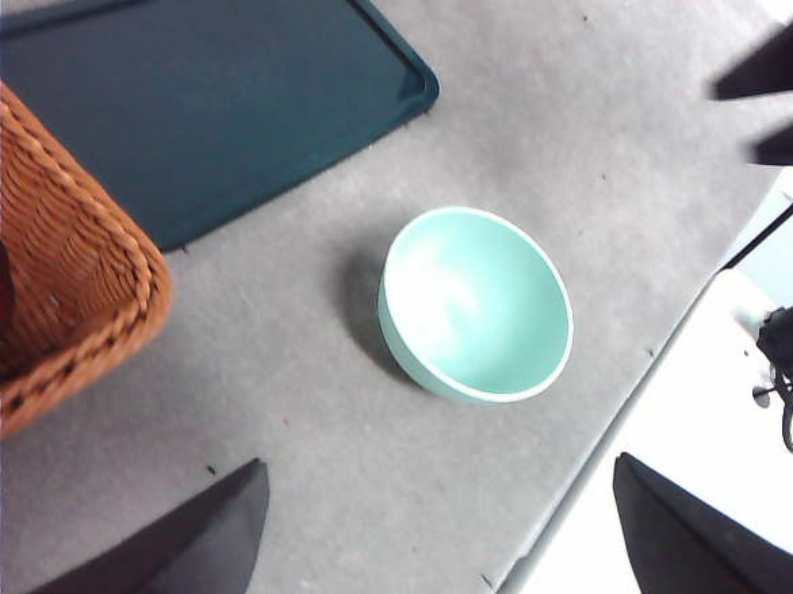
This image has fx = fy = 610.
Figure out whether the tray at x=205, y=103 lies left or right of the hand.
=> Left
vertical gripper-frame offset to the tray at x=205, y=103?
=> Up: 66 mm
How far in front of the end effector tip, along its axis, is the tray at x=205, y=103?
=> About 298 mm
